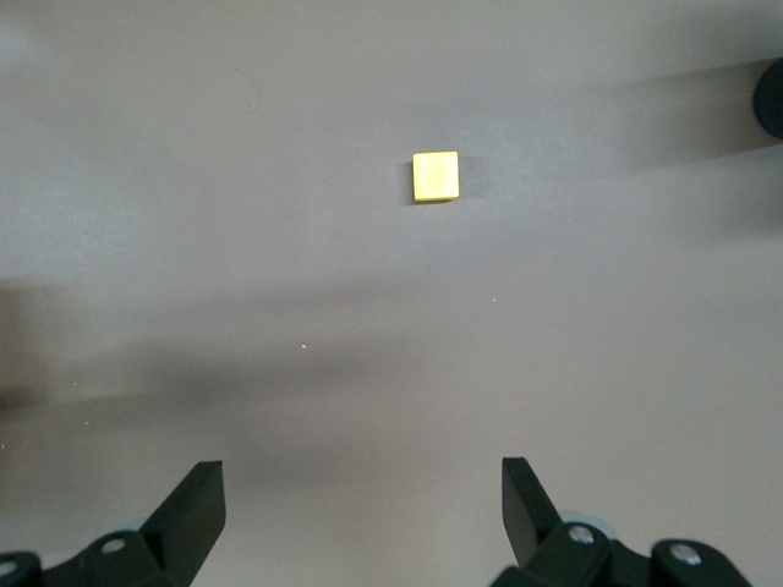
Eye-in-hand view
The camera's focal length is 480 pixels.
Prompt: What is the forward (approach-axis) distance from the jaw tips to the yellow block at pixel (x=436, y=170)?
Response: ~37.0 centimetres

Prompt: teleop check: sideways distance from claw to the yellow block at pixel (x=436, y=170)?
Response: 5.9 centimetres to the right

Prompt: quick one: wrist camera frame, up or down for the fingers to point at the yellow block at pixel (x=436, y=170)
Response: up

